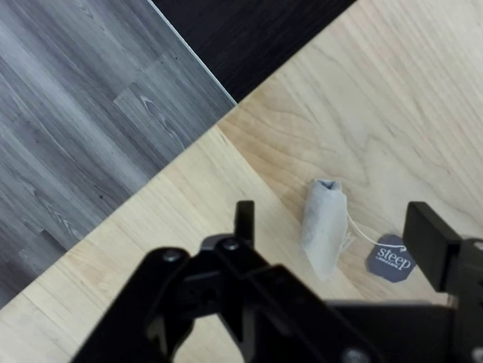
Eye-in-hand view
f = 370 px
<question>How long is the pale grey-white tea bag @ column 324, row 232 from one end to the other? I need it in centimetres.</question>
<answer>Best guess, 5.8 centimetres.</answer>
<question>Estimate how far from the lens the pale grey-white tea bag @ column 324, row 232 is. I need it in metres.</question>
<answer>0.195 metres from the camera.</answer>
